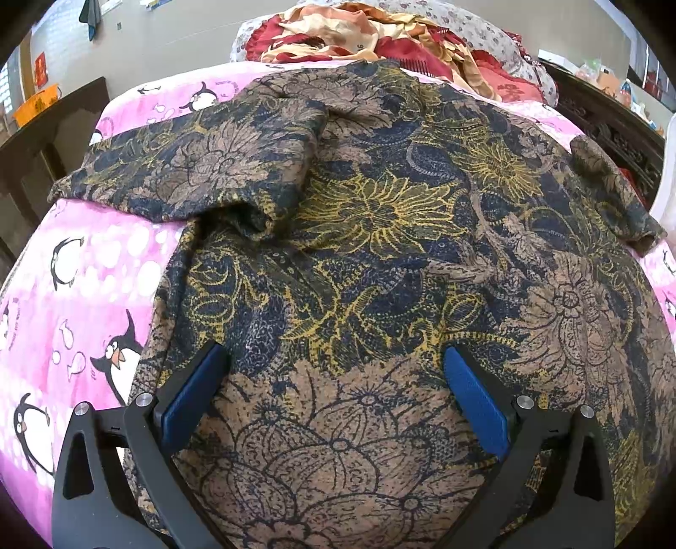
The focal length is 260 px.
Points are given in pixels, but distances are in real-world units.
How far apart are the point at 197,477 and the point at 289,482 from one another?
0.039 meters

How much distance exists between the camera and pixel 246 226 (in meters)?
0.135

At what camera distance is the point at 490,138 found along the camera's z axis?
20.7 centimetres

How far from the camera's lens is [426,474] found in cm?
7.5

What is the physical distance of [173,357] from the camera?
99 mm

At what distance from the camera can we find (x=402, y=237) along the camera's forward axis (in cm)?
14.3

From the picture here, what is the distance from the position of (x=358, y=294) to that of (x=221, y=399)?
0.258ft

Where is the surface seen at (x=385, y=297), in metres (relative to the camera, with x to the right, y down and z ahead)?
(0.024, 0.010, 0.121)

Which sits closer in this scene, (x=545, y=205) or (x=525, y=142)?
(x=545, y=205)

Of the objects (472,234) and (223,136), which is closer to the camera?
(472,234)

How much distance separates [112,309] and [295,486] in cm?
13.9

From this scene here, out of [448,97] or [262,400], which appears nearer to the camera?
[262,400]

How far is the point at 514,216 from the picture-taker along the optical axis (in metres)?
0.162

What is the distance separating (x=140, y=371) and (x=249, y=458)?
0.067 meters

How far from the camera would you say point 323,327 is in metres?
0.112

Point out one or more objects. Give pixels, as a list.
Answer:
- pink penguin blanket (84,296)

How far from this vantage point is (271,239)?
0.134 meters

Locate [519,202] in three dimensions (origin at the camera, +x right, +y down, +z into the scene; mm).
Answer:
(156, -63, 173)
